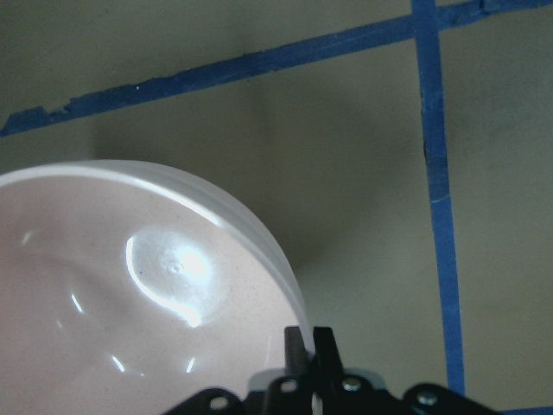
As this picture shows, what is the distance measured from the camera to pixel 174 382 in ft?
0.670

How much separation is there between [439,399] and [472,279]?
0.125m

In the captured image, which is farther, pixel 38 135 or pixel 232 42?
pixel 38 135

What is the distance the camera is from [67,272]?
0.193 m

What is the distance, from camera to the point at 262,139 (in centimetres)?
19.6

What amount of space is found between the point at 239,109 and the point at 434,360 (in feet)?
0.595

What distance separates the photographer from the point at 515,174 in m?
0.190

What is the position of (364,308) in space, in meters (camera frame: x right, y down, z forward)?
(0.047, 0.059, 0.227)

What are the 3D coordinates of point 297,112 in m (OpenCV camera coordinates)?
(0.008, -0.044, 0.190)

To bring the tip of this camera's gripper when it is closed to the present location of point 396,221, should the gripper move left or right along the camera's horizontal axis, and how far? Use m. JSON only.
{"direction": "right", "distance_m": 0.048}

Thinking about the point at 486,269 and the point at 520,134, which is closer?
the point at 520,134

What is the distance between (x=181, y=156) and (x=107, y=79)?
5.0cm

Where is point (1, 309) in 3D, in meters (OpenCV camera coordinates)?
(-0.122, 0.046, 0.172)

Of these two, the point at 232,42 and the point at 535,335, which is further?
the point at 535,335

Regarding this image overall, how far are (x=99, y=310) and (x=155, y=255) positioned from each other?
0.040 meters

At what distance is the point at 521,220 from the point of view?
0.198 meters

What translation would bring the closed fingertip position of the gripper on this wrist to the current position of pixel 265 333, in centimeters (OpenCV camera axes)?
(-1.8, 0.1, 3.0)

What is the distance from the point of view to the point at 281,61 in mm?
182

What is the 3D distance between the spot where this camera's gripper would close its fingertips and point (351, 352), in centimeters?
9.0

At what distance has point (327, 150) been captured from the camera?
7.67 inches

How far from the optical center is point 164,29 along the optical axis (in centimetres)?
18.1

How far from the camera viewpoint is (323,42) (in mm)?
177

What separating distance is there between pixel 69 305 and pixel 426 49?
0.205 m

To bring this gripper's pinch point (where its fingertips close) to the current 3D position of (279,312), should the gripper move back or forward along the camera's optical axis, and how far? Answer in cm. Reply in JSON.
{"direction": "forward", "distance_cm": 2.6}

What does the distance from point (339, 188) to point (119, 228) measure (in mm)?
110
